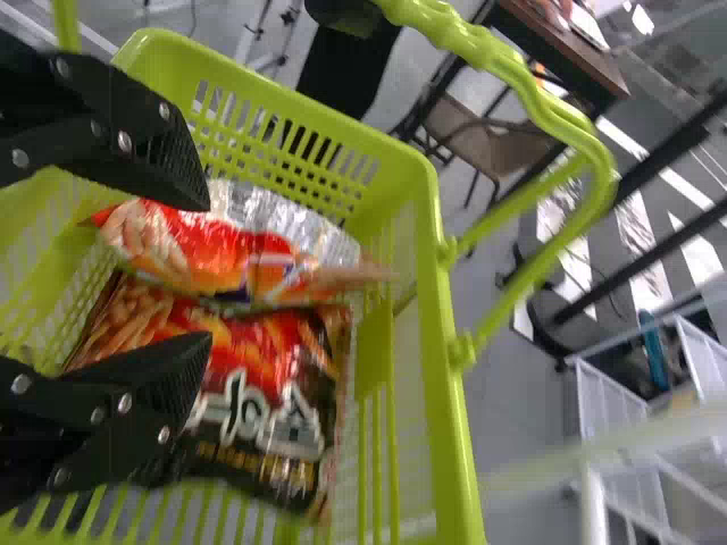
Q1. camera to the spot at pixel (569, 528) longer than camera to the spot at pixel (563, 267)? Return a boolean.
A1. False

Q2. Tell me which of the spot at pixel (648, 32) and the spot at pixel (26, 401) sits nearer to the lens.
A2. spot at pixel (26, 401)

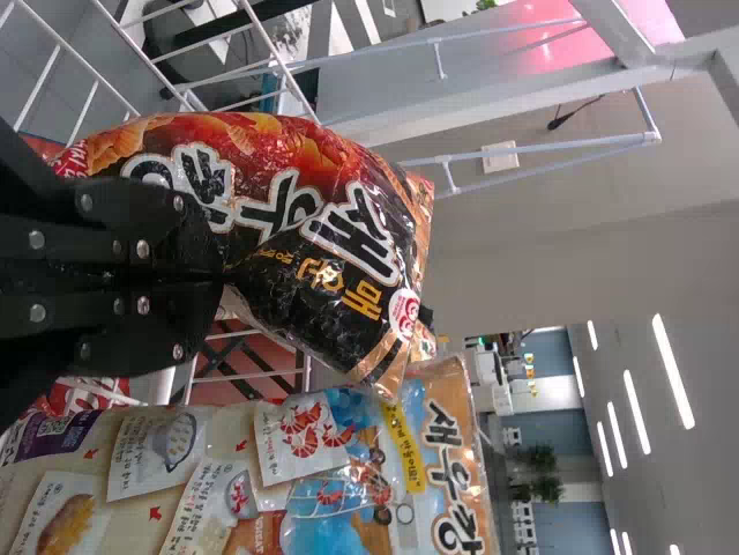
Q3. camera to the spot at pixel (513, 131) longer than camera to the spot at pixel (439, 110)? Return a boolean.
A3. True

Q4. Tell me which of the spot at pixel (507, 212) and the spot at pixel (189, 524) sits nearer to the lens.
A4. spot at pixel (189, 524)

